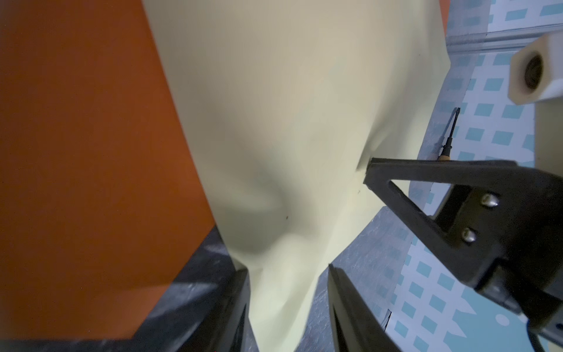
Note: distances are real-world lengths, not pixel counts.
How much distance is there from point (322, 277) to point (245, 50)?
16.4 cm

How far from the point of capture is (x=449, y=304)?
1.645 feet

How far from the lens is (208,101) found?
0.062 metres

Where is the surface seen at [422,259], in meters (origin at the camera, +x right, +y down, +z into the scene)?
(0.384, 0.231, 0.548)

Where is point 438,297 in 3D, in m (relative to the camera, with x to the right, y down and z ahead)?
(0.405, 0.314, 0.517)

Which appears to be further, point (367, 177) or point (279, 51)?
point (367, 177)

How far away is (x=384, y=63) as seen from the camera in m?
0.119

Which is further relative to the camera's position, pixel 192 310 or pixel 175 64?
pixel 192 310

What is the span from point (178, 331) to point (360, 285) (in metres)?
0.241

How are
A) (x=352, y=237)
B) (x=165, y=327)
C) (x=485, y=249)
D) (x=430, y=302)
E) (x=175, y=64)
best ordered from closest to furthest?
1. (x=175, y=64)
2. (x=165, y=327)
3. (x=485, y=249)
4. (x=352, y=237)
5. (x=430, y=302)

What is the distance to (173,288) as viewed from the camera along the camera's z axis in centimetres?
7.2

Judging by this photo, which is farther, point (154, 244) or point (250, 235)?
point (250, 235)

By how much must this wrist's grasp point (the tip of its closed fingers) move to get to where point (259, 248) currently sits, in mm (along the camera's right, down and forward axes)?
(-13, -14, 3)

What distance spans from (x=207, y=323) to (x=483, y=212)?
5.59 inches

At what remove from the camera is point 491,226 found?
10.4cm

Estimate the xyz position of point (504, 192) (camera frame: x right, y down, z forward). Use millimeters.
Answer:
(112, 11, 100)

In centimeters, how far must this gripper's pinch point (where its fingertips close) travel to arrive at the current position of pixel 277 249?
1.8

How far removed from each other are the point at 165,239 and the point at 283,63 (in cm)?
7.1

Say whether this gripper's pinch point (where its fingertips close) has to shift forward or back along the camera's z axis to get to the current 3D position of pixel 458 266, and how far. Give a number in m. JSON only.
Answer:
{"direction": "forward", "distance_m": 0.019}

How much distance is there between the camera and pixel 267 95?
0.243 ft

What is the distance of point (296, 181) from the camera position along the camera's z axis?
0.339 feet

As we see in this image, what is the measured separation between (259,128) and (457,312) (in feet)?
2.287

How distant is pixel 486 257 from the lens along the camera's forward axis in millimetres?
105

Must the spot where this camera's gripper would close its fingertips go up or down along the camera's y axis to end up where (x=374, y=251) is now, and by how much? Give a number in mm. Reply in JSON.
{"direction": "down", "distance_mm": 50}

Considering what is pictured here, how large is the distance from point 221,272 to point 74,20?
3.36 inches

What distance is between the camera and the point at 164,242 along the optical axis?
6.5 centimetres

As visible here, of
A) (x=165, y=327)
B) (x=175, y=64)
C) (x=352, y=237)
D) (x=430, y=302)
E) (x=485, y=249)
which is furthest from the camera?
(x=430, y=302)
